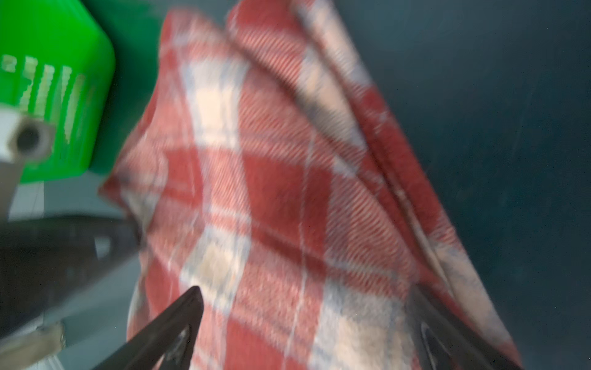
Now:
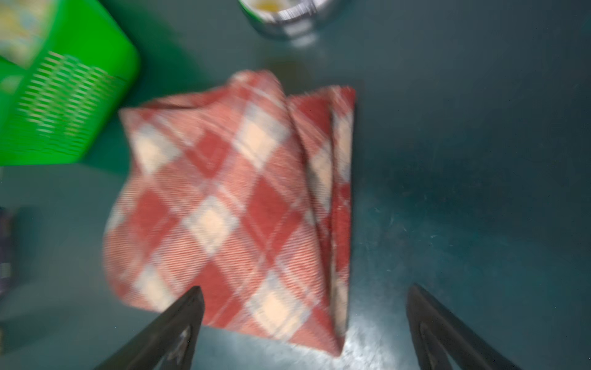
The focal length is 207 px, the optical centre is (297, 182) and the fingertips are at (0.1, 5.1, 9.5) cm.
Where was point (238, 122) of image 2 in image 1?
[186, 109]
